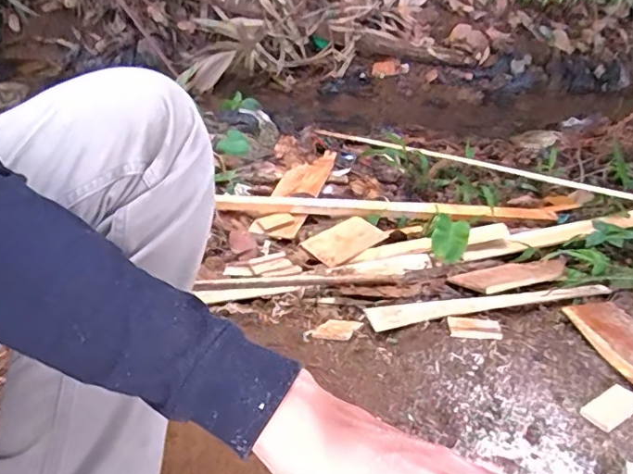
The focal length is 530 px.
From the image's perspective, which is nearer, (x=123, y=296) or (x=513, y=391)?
(x=123, y=296)

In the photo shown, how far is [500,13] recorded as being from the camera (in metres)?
2.515

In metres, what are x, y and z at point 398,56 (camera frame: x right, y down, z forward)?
(0.372, -0.823, 2.393)

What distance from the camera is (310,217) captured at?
1199mm

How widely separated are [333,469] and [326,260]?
2.591 feet

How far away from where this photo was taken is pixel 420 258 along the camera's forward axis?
3.332 feet

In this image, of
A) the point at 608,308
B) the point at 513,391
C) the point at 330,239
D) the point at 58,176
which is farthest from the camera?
the point at 330,239

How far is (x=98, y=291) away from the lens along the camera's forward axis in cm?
29.0

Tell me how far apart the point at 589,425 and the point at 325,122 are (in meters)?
1.535

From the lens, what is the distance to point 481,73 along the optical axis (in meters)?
2.394

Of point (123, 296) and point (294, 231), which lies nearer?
point (123, 296)

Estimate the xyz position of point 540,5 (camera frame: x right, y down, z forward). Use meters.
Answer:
(1.077, -1.114, 2.490)

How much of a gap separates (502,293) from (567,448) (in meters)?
0.320

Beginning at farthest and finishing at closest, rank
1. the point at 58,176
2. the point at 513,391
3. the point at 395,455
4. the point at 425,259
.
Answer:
the point at 425,259, the point at 513,391, the point at 58,176, the point at 395,455

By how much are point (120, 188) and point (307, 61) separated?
2.086 m

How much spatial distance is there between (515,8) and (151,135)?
2618 mm

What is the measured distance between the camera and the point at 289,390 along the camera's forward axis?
29.1 centimetres

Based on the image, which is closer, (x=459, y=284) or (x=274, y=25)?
(x=459, y=284)

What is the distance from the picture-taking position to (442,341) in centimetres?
71.0

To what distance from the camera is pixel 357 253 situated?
3.537 ft

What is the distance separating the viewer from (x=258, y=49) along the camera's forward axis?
2.182m

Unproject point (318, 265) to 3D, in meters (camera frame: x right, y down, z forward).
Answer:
(0.005, 0.055, 1.037)

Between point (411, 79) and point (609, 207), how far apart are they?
1283 mm
